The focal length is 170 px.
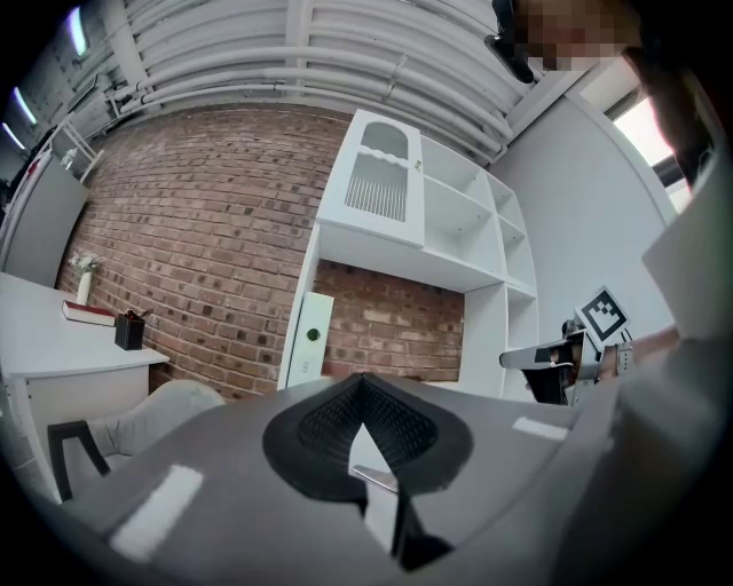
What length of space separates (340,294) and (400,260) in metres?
0.287

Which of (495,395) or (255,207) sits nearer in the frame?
(495,395)

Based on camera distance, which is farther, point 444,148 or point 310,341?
point 444,148

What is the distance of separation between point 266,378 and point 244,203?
78.5 centimetres

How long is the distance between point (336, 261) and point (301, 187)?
0.464 metres

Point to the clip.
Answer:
(375, 477)

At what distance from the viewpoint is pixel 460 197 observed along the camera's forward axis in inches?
24.16

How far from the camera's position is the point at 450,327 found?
2.684ft

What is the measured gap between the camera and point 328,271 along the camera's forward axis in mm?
715

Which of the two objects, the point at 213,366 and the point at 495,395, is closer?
the point at 495,395

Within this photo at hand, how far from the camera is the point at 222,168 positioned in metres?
0.675

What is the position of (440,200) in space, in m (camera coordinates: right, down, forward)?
(0.333, -0.383, 0.660)

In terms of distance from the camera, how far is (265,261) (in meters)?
0.657

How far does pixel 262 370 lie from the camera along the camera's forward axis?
1.886 feet

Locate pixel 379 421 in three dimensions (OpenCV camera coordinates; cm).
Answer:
(1.0, 7.7, 8.6)

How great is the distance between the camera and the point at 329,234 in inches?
18.43

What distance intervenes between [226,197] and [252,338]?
69.1 cm

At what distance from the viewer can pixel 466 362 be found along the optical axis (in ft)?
2.182
